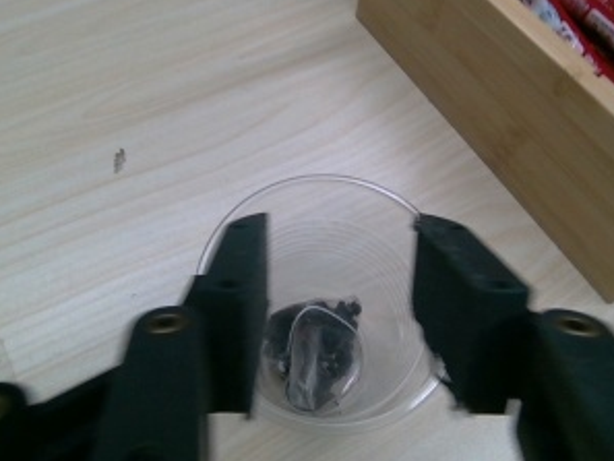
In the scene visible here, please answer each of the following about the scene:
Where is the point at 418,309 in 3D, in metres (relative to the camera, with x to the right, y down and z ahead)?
(0.026, 0.018, 0.103)

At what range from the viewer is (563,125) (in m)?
0.198

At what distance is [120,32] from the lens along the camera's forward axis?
29.1 centimetres

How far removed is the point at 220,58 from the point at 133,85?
0.056m

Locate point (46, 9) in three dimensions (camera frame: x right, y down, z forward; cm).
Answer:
(-17.5, -14.9, 29.8)

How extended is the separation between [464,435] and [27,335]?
196 millimetres

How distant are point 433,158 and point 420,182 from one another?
19mm

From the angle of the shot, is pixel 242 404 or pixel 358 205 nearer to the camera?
pixel 242 404

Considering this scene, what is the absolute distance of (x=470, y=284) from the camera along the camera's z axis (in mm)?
79

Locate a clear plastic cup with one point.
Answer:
(321,203)

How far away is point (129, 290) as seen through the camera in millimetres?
211

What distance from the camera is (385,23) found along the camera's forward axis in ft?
0.920

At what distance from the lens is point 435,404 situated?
0.193 m

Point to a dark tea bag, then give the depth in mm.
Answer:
(311, 352), 178 mm

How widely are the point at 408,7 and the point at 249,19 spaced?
10.8 cm

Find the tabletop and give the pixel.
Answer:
(73, 106)

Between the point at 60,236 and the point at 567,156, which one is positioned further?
the point at 60,236

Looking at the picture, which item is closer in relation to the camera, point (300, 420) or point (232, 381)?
point (232, 381)

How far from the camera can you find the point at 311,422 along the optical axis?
0.619ft

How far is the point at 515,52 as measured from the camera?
204mm
